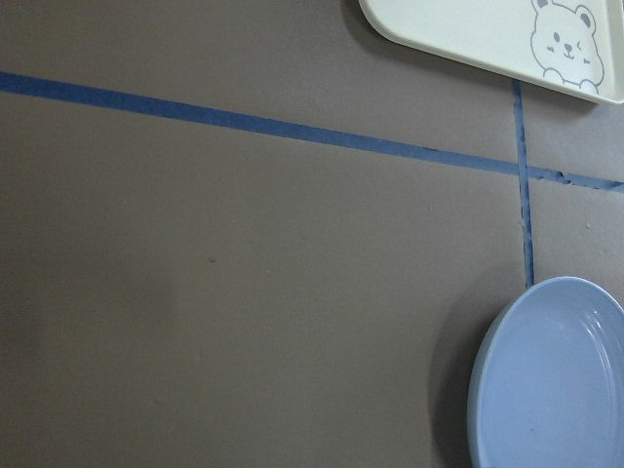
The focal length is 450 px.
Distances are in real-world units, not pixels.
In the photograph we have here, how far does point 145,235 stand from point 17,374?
0.084m

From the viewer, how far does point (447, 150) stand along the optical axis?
0.329 metres

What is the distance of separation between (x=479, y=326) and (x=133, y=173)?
249 mm

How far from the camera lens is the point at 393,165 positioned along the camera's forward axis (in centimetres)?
30.7

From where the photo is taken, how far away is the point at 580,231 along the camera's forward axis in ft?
1.265

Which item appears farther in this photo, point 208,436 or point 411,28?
point 411,28

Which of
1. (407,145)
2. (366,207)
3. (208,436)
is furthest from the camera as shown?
(407,145)

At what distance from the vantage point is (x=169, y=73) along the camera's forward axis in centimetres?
24.9

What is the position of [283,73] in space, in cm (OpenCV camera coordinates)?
(-1.8, -10.0, 27.9)

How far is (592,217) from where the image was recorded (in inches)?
15.52

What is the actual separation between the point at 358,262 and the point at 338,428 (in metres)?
0.099

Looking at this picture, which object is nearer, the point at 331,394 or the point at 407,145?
the point at 331,394

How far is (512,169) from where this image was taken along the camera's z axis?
1.170 feet

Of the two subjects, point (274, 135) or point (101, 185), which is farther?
point (274, 135)

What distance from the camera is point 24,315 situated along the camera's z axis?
20.7cm

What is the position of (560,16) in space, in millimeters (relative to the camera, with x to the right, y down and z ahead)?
(221, -197, 403)

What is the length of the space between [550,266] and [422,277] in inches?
5.09

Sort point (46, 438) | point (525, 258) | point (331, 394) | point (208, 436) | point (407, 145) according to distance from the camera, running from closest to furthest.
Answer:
point (46, 438), point (208, 436), point (331, 394), point (407, 145), point (525, 258)

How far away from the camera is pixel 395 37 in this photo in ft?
1.015

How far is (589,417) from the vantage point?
14.09 inches

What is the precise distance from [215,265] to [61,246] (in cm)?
7.5

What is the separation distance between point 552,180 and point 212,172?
0.931 ft

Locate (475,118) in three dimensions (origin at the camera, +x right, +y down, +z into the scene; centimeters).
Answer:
(12.4, -9.0, 34.5)
